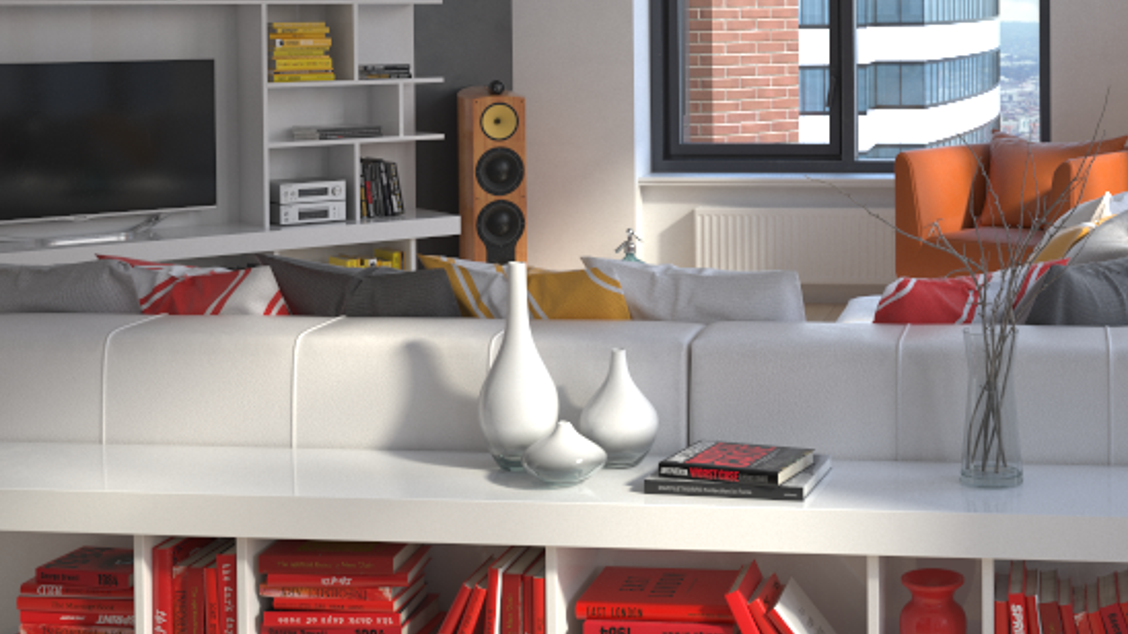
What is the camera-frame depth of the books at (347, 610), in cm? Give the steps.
Opposite edges: (263, 614), (424, 602)
True span parallel to the image plane ≈ 31.3 cm
Apparent span = sqrt((424 - 263)^2 + (614 - 602)^2) = 161 px
Focal length ≈ 1830 px
Distance from the camera = focal length * true span / apparent span = 1830 * 31.3 / 161 = 355.8 cm
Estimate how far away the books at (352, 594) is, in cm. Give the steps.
Opposite edges: (262, 597), (424, 584)
True span parallel to the image plane ≈ 31.4 cm
Apparent span = sqrt((424 - 262)^2 + (597 - 584)^2) = 163 px
Distance from the camera = focal length * true span / apparent span = 1830 * 31.4 / 163 = 352.5 cm
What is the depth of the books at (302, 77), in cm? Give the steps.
Opposite edges: (272, 77), (334, 76)
True span parallel to the image plane ≈ 26.5 cm
Apparent span = sqrt((334 - 272)^2 + (77 - 76)^2) = 62 px
Distance from the camera = focal length * true span / apparent span = 1830 * 26.5 / 62 = 782.2 cm
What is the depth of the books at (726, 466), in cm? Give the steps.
Opposite edges: (666, 458), (811, 468)
True span parallel to the image plane ≈ 27.0 cm
Apparent span = sqrt((811 - 666)^2 + (468 - 458)^2) = 145 px
Distance from the camera = focal length * true span / apparent span = 1830 * 27.0 / 145 = 340.8 cm
